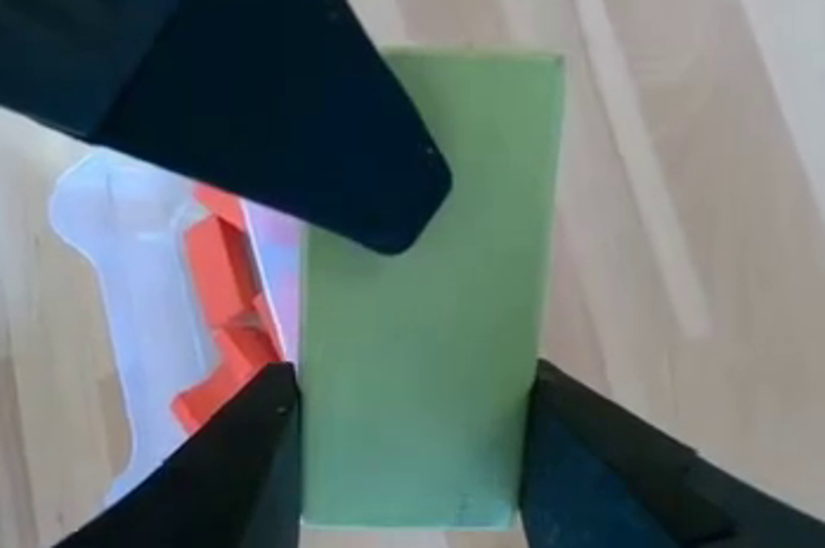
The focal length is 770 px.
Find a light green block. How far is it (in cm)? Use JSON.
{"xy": [424, 315], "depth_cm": 9.2}
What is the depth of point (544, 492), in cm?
9.0
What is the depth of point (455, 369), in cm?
9.4
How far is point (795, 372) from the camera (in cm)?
28.4
